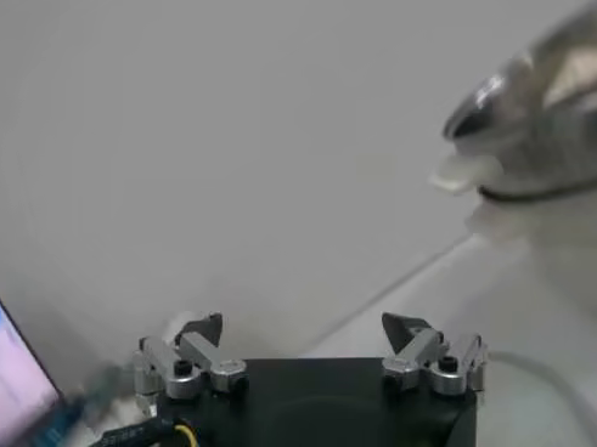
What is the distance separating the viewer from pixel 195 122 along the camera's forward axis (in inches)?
27.00

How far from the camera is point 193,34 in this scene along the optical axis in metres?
0.652

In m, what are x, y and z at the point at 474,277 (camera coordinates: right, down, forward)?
(0.254, 0.078, 0.585)

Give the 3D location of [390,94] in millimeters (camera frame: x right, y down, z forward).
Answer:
(151, -212, 663)

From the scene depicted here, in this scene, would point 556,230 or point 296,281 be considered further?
point 296,281

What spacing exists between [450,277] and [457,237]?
10.8 centimetres

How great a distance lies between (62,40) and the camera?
0.658 metres

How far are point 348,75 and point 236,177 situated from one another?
10.01 inches

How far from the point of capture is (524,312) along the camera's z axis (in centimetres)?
46.1

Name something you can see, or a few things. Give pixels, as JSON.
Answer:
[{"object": "steamer", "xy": [570, 90]}]

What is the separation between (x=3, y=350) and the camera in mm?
697

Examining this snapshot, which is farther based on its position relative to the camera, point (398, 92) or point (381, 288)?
point (381, 288)

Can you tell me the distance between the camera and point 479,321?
0.499m

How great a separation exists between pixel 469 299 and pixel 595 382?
0.211 meters

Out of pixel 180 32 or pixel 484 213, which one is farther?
pixel 180 32

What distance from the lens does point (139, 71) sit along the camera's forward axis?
0.669 m

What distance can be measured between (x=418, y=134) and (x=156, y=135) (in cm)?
45.1

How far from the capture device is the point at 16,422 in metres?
0.687
